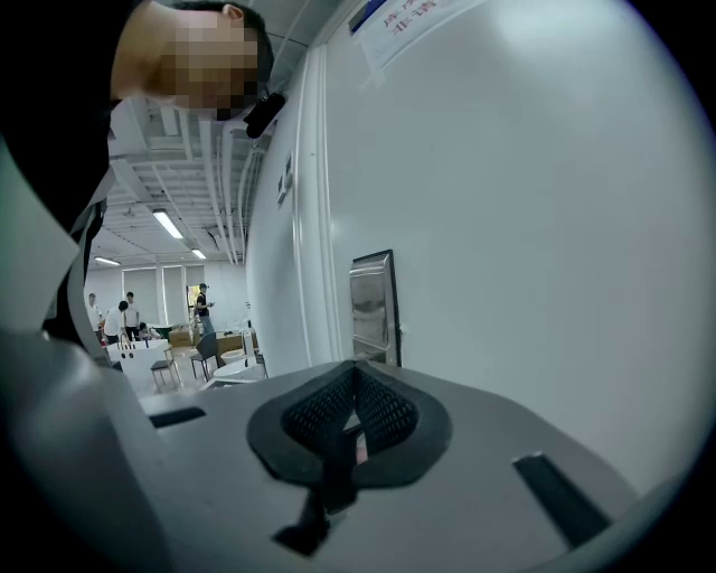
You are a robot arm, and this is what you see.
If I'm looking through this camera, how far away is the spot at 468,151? 10.2 centimeters.
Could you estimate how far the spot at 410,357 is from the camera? 16.3 centimeters.
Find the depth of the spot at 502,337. 9.6 centimeters.
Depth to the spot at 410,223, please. 15.6 centimeters.
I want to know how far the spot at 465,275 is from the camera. 11.8 centimeters.
